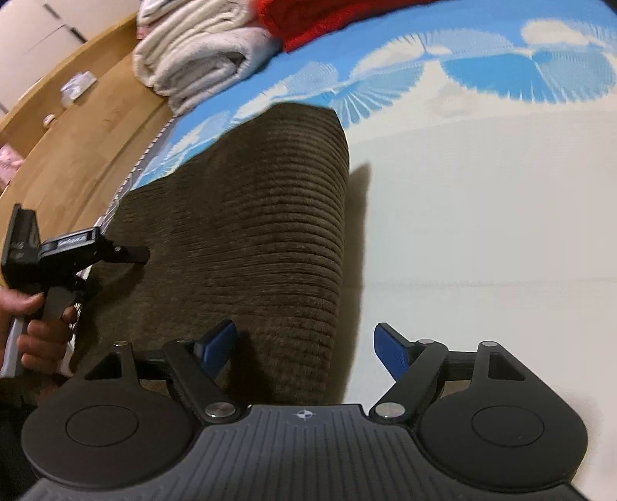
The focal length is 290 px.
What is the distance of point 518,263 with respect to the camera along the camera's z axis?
15.0 centimetres

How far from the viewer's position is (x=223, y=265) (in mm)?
174

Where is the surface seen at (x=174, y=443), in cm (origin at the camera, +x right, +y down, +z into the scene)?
(-2.6, 3.7, 4.4)

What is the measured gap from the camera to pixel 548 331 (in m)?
0.120

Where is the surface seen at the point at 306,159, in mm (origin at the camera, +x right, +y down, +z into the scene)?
(-1, -60, 168)

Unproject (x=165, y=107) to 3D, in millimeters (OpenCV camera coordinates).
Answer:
(-643, -688, 1064)

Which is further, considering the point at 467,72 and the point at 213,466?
the point at 467,72

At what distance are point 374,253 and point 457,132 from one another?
151 mm

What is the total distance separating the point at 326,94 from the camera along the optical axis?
41.5 centimetres

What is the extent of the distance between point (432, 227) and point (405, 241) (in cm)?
2.3

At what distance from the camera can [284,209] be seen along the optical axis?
0.521ft

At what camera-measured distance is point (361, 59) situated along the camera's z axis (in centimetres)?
43.9

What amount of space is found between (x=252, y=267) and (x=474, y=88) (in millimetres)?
317

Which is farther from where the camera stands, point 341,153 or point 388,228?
point 388,228

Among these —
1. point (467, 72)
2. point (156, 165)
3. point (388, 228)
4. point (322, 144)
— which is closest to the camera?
point (322, 144)

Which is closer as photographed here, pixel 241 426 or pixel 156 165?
pixel 241 426

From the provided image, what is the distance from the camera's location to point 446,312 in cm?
16.4

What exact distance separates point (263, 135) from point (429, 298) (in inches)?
6.08

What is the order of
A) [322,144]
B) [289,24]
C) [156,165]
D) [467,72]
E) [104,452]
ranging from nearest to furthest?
[104,452] < [322,144] < [467,72] < [289,24] < [156,165]

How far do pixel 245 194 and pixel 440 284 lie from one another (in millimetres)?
139

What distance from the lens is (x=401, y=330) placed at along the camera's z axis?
0.174 m

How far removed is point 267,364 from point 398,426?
8.9 cm

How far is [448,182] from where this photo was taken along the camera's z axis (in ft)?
0.693
